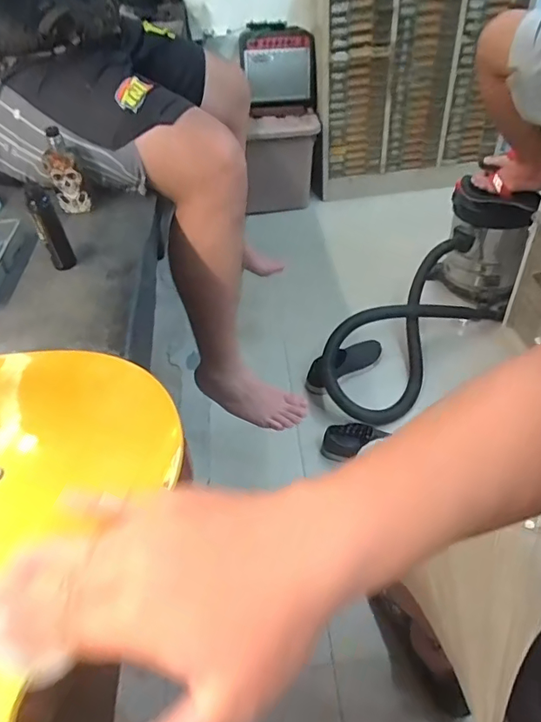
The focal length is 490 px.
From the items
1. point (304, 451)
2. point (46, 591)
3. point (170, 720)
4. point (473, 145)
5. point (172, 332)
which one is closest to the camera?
point (170, 720)

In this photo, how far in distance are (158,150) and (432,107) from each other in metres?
1.693

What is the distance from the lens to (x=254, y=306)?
4.962 ft

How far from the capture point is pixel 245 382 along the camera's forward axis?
1034 mm

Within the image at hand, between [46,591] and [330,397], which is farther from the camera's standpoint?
[330,397]

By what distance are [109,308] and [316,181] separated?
181.2cm

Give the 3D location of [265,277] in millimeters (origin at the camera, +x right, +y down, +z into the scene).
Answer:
(-15, -255, 1512)

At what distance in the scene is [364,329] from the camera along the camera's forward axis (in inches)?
57.83

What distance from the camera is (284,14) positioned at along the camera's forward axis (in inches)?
81.66

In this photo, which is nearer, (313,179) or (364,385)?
(364,385)

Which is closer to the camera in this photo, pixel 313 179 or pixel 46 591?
pixel 46 591

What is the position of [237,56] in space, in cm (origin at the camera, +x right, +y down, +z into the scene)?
(-13.9, -130.0, 210.0)

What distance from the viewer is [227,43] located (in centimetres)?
212.2

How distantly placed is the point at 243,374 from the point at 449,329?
878mm

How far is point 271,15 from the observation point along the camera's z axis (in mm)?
2148

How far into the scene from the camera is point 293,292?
1571 millimetres

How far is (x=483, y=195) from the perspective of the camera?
1.444 meters

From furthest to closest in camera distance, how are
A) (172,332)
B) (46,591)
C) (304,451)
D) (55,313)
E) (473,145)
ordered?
(473,145) > (172,332) > (304,451) > (55,313) > (46,591)

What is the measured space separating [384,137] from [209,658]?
87.82 inches

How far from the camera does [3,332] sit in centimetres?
54.2

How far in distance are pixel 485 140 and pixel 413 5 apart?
0.639 m

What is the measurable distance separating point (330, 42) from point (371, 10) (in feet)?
0.589

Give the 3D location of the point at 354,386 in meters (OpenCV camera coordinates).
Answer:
(0.267, 0.082, 1.566)
